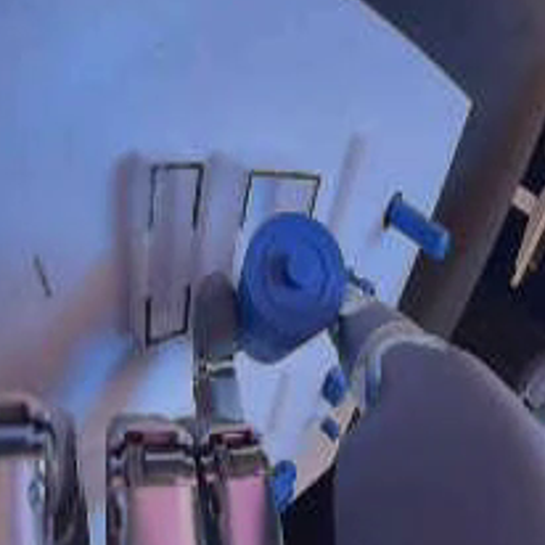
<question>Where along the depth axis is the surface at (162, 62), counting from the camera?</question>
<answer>Approx. 10.8 cm</answer>
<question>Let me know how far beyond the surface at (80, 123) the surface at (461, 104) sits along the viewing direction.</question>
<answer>Approx. 16.9 cm</answer>
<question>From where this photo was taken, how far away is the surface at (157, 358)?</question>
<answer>Approx. 15.1 cm</answer>
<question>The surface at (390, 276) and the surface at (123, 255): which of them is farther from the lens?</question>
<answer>The surface at (390, 276)</answer>
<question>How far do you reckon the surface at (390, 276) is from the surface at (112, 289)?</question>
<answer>Approx. 22.9 cm</answer>
